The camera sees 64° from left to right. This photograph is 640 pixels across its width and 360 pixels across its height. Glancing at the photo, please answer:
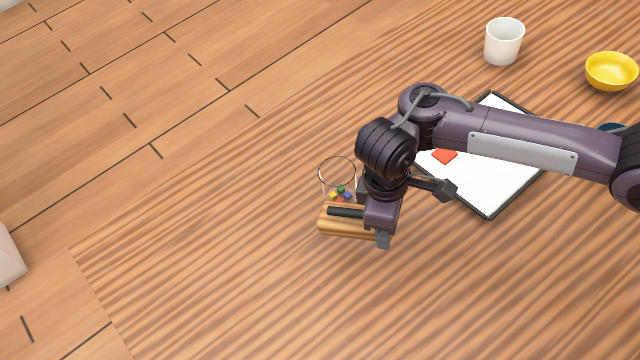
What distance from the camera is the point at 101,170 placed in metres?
2.222

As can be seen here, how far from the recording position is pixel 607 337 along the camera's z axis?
816mm

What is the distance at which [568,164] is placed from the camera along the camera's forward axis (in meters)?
0.616

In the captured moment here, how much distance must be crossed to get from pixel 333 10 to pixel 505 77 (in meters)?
1.683

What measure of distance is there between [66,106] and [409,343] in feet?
7.361

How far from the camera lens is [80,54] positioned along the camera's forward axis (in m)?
2.718

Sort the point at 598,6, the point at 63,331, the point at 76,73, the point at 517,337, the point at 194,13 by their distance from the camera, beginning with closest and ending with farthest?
the point at 517,337 < the point at 598,6 < the point at 63,331 < the point at 76,73 < the point at 194,13

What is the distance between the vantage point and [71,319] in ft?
5.994

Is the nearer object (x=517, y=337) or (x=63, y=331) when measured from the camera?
(x=517, y=337)

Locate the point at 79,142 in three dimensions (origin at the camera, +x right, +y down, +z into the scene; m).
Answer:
(-1.105, -0.172, 2.338)

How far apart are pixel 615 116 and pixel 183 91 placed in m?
1.908

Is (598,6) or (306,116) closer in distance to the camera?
(306,116)

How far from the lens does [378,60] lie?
125.1 centimetres

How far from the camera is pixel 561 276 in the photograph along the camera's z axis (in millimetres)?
882

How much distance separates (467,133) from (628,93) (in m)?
0.664

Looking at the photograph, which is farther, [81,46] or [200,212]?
[81,46]

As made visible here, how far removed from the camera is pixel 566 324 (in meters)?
0.835

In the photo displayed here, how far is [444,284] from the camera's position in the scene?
89.9cm

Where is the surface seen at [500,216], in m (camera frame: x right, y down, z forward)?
(0.342, 0.069, 0.964)

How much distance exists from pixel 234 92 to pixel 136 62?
0.614m

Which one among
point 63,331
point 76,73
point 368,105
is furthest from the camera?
point 76,73

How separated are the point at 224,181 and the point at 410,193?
393mm

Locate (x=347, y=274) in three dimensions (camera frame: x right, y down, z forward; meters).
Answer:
(0.050, 0.173, 0.932)
